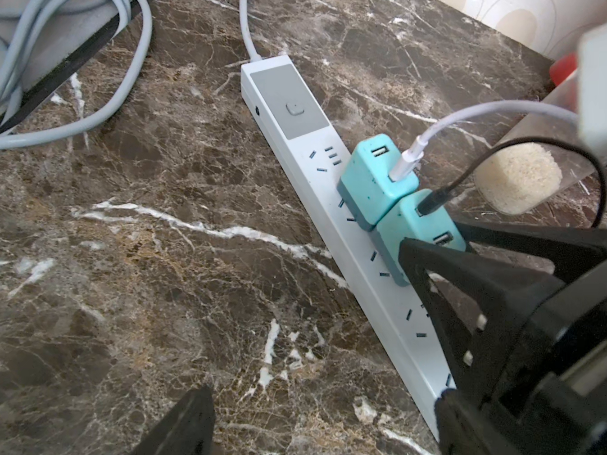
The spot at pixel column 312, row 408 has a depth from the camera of 0.188 metres.
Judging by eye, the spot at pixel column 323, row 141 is 0.232 metres from the camera.
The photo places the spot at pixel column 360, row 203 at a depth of 0.194 metres.
